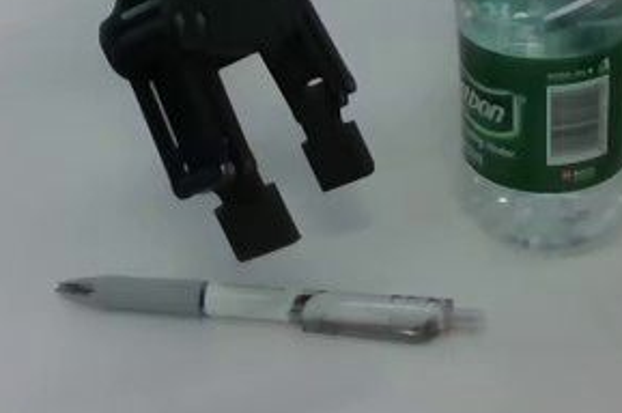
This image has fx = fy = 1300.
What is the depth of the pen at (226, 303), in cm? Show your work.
Real size ≈ 15.0 cm
Edge pixels: (56, 289), (481, 325)
Size in pixels = sqrt((481 - 56)^2 + (325 - 289)^2) = 427 px
Depth = focal length * real size / size in pixels = 1300 * 15.0 / 427 = 45.7 cm
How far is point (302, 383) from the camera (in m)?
0.416
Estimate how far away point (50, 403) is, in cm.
41.9
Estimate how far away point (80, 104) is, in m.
0.571
